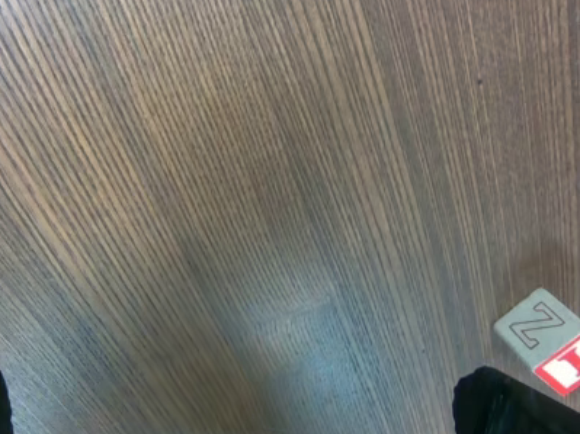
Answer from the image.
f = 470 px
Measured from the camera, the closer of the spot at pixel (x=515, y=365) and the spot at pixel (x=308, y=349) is the spot at pixel (x=308, y=349).
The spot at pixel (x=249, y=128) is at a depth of 17 cm.
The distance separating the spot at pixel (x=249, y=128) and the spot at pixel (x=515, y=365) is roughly 19 cm.
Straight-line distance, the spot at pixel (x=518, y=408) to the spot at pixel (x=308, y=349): 14 cm.
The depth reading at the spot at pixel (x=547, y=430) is 8 cm.
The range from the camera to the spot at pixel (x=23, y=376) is 19 cm.
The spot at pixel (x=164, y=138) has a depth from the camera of 16 cm.
